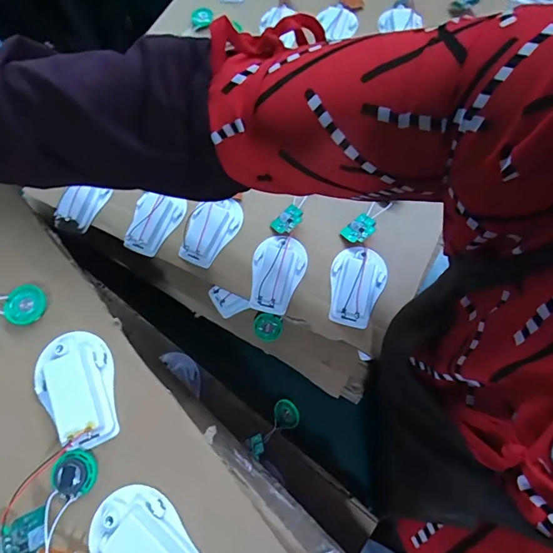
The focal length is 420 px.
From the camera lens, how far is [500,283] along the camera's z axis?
23.4cm

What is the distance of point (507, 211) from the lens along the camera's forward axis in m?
0.192

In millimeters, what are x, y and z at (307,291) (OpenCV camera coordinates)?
(31, 15, 410)

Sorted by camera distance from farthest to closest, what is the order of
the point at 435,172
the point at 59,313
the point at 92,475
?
the point at 59,313
the point at 92,475
the point at 435,172

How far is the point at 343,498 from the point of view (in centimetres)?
36.1

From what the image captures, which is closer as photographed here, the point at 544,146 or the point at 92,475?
the point at 544,146

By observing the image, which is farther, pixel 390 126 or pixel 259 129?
pixel 259 129

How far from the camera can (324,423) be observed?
0.411 metres

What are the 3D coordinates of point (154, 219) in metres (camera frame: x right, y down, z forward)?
(-0.125, -0.058, 0.427)

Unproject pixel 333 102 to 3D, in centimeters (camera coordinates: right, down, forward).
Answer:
(2.9, -8.9, 21.3)

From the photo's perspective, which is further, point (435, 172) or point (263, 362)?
point (263, 362)

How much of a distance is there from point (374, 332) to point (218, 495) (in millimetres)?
197

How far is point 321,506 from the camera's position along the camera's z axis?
36.0 cm

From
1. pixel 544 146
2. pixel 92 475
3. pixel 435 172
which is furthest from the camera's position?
pixel 92 475

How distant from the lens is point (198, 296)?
42.9cm

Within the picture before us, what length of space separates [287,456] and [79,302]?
22.3cm

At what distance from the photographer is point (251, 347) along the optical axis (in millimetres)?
421

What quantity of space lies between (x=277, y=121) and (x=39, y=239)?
22.1 centimetres

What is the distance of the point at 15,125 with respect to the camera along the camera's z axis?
0.263m

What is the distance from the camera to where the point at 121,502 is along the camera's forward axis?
265 mm

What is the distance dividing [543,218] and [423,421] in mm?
153

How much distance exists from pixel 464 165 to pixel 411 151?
28 millimetres

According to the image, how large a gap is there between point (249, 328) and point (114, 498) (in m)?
0.192
